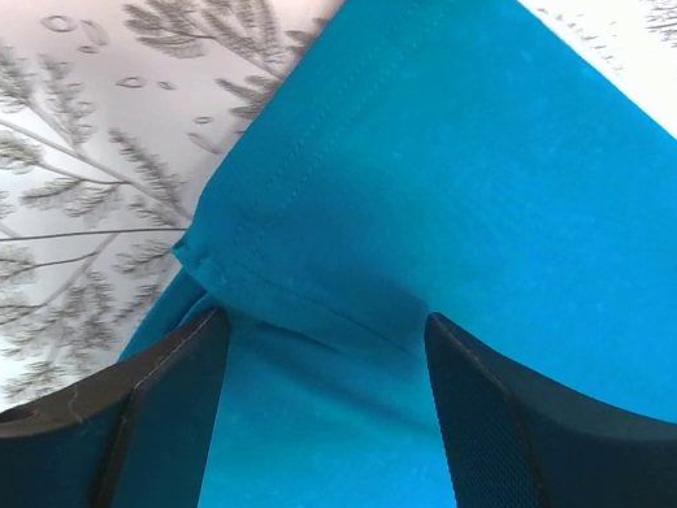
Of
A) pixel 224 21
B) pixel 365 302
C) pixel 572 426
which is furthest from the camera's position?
pixel 365 302

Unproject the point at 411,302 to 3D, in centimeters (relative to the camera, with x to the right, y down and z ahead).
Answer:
(2.2, 1.5, 15.5)

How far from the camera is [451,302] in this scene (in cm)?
15.7

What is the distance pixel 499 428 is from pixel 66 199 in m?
0.122

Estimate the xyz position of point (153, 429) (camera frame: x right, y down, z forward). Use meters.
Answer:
(-0.033, 0.031, 0.090)

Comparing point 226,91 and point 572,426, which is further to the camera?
point 226,91

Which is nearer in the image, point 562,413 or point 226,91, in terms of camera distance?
point 562,413

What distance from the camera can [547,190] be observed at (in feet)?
0.499

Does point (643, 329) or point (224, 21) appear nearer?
point (224, 21)

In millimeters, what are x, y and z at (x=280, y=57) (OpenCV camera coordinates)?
(-15, -52, 134)

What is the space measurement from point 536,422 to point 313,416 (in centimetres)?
9.8

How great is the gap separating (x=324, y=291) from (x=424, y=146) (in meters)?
0.050

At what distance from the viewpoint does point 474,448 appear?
0.097 meters

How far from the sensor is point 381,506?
17.0cm

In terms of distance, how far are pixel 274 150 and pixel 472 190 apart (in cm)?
5.8

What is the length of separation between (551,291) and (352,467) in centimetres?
8.5

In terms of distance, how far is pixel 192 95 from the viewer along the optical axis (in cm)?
13.4

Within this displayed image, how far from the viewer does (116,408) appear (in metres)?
0.076

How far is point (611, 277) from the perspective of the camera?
0.530 feet

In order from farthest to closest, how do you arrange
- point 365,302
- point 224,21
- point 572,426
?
point 365,302 → point 224,21 → point 572,426

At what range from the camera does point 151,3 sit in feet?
0.417

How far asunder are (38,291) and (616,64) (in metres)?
0.177

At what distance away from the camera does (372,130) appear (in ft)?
0.465
